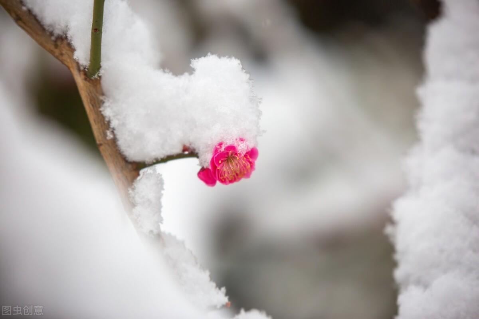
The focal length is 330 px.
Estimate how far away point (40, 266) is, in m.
0.188
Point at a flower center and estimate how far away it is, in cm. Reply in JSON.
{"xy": [233, 167], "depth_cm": 13.2}
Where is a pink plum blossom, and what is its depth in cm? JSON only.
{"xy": [228, 165], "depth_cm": 13.1}
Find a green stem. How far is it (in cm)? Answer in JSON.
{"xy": [169, 159], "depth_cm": 13.3}
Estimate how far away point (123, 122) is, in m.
0.137
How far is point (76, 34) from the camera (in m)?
0.131
